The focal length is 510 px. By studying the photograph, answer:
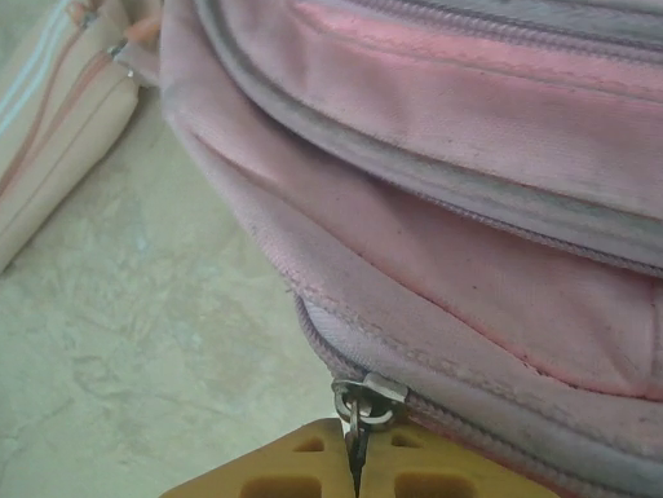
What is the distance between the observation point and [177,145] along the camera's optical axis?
0.263 metres

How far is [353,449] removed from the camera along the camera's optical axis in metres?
0.078

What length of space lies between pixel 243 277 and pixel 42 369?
161 mm

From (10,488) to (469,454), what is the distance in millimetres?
334

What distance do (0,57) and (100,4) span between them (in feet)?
0.476

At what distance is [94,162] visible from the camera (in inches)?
11.33

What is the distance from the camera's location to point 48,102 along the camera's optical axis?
282mm

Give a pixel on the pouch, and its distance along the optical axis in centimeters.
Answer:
[38, 108], 28.6 centimeters

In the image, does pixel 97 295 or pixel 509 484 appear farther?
pixel 97 295

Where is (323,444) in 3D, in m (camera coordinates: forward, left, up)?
(0.081, 0.001, -0.031)

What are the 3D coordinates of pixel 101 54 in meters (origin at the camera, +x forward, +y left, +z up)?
(0.271, 0.119, 0.100)

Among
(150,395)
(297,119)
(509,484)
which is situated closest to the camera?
(509,484)

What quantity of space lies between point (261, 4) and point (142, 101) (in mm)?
172

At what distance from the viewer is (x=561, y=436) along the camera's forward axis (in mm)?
78

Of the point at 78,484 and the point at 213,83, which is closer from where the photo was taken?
the point at 213,83

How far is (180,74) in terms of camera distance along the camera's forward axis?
0.131 meters

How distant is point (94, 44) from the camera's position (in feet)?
0.890

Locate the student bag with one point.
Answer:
(489, 146)

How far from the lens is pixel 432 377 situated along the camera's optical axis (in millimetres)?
82
